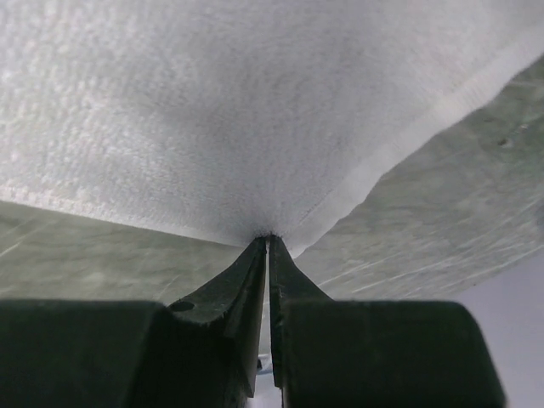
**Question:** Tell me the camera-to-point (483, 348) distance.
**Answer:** 0.032 metres

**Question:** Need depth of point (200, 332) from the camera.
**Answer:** 0.045 metres

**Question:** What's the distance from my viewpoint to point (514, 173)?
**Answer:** 0.168 metres

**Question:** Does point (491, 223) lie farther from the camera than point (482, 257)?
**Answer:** No

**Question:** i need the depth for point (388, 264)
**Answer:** 0.225 metres

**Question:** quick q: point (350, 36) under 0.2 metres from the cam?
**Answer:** Yes

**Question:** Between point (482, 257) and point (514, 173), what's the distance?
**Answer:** 0.131 metres

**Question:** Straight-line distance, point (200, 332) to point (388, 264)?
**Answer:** 0.200 metres

